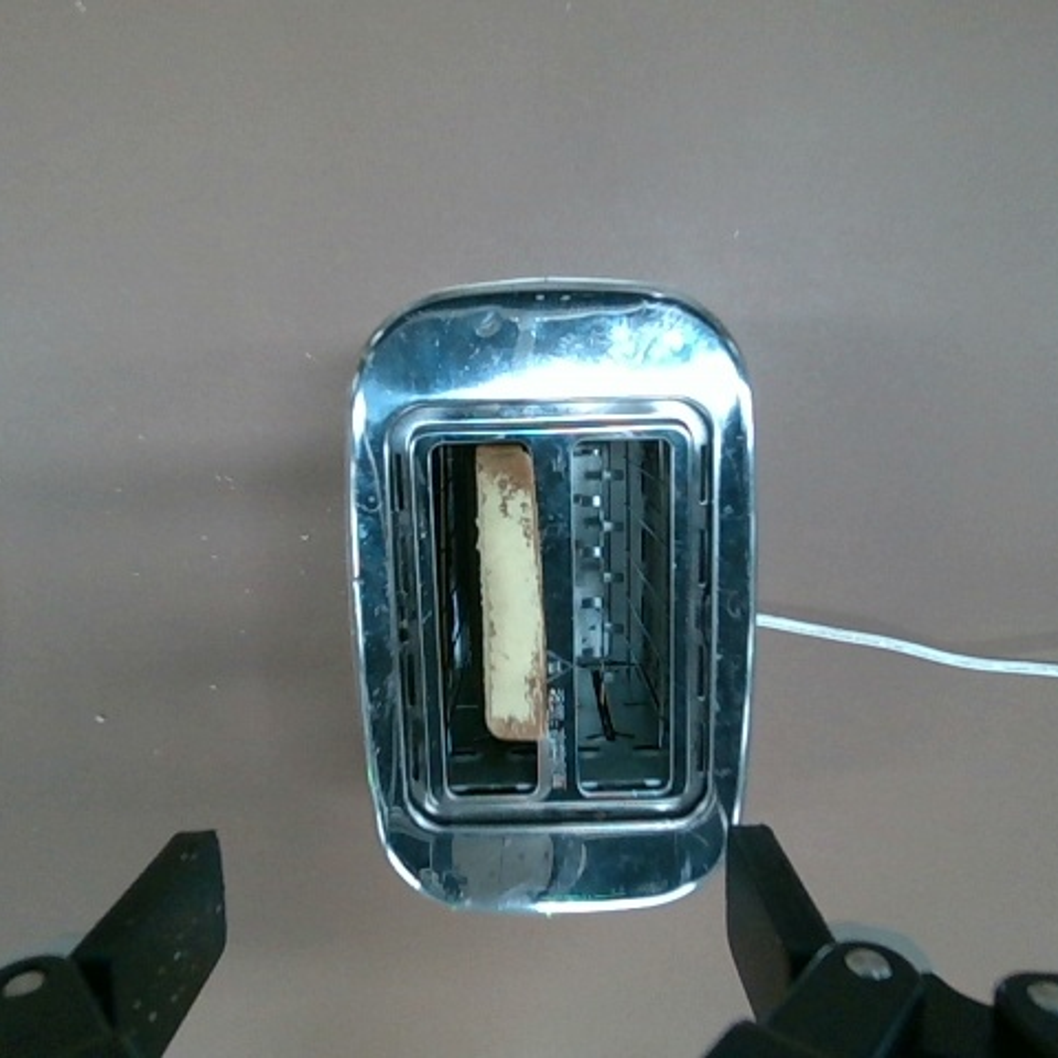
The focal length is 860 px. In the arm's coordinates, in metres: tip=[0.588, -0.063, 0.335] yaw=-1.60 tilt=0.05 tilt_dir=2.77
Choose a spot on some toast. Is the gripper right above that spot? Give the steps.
Toast: pixel (510, 591)
Where the gripper would land: (504, 632)
Gap right in the picture ≈ 0.003 m
Gap up in the picture ≈ 0.015 m
Picture right, in the arm's axes = (cos(yaw), sin(yaw)) = (cos(-1.60), sin(-1.60)) = (-0.029, -1.000)
Picture up, in the arm's axes = (-sin(yaw), cos(yaw)) = (1.000, -0.029)
Move = gap right × picture right + gap up × picture up = 0.003 × (-0.029, -1.000) + 0.015 × (1.000, -0.029) = (0.015, -0.003) m
New position = tip + move = (0.588, -0.063) + (0.015, -0.003) = (0.603, -0.066) m
Distance to move = √(0.015² + (-0.003)²) = 0.015 m
Lined up (within 0.02 m)? 0.015 < 0.02, so yes
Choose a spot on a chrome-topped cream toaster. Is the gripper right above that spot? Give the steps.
Chrome-topped cream toaster: pixel (552, 849)
Where the gripper would land: (504, 632)
Gap right in the picture ≈ 0.017 m
Gap up in the picture ≈ -0.094 m
Picture right, in the arm's axes = (cos(yaw), sin(yaw)) = (cos(-1.60), sin(-1.60)) = (-0.029, -1.000)
Picture up, in the arm's axes = (-sin(yaw), cos(yaw)) = (1.000, -0.029)
Move = gap right × picture right + gap up × picture up = 0.017 × (-0.029, -1.000) + (-0.094) × (1.000, -0.029) = (-0.094, -0.014) m
New position = tip + move = (0.588, -0.063) + (-0.094, -0.014) = (0.494, -0.077) m
Distance to move = √((-0.094)² + (-0.014)²) = 0.095 m
Lined up (within 0.02 m)? 0.095 ≥ 0.02, so no
